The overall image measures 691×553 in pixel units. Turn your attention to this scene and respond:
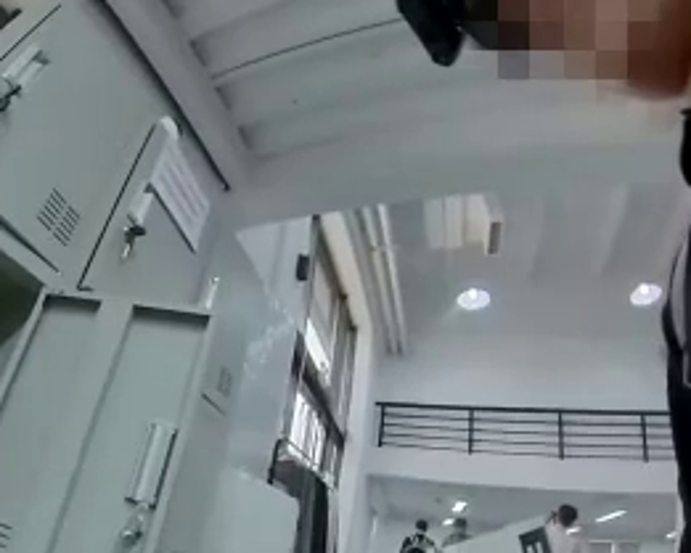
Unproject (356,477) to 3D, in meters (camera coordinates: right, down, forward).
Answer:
(0.316, 2.852, 5.562)

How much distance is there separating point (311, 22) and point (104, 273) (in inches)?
61.93

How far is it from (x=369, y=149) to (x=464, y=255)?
427.8 cm

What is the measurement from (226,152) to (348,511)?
512.8 cm

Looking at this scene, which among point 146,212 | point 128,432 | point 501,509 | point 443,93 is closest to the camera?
point 128,432

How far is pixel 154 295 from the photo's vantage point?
2.248 ft

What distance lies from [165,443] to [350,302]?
6.24 m

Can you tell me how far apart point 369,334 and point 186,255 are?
6.35 meters

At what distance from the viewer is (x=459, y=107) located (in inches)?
78.26

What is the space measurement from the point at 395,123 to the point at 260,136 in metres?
0.67

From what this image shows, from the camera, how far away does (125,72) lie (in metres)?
0.69

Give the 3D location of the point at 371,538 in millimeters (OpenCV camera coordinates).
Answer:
(723, 4057, 5818)

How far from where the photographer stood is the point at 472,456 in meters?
6.33

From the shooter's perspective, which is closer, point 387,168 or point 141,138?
point 141,138

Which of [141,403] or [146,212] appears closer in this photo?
[141,403]

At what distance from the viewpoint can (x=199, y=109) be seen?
1.74 m

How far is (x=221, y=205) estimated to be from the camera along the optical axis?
2064mm

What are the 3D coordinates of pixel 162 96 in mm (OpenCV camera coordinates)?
(-721, -829, 1625)

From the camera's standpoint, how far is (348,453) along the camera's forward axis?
5682 millimetres

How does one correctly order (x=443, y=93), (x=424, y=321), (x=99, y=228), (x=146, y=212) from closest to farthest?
1. (x=99, y=228)
2. (x=146, y=212)
3. (x=443, y=93)
4. (x=424, y=321)

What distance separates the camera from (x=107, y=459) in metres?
0.34

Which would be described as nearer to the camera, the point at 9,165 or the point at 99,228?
the point at 9,165

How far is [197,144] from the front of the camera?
1867 mm
